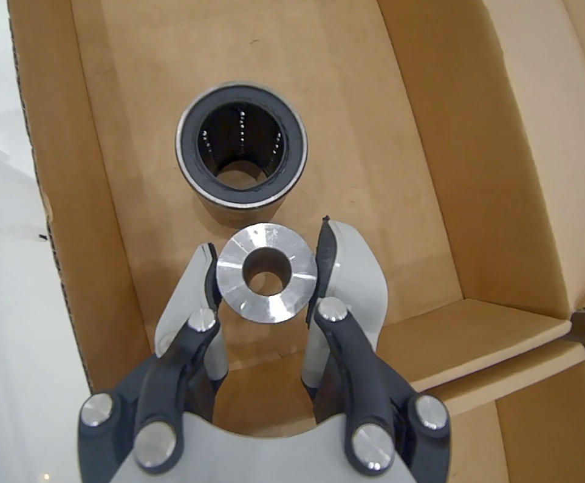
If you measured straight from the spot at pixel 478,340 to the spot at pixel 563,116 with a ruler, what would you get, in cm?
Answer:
About 13.7 centimetres apart.
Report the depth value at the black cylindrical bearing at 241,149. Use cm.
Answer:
About 15.3 centimetres.
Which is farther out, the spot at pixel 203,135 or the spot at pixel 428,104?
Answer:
The spot at pixel 428,104 is further away.
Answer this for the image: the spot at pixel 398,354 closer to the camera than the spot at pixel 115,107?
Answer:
yes
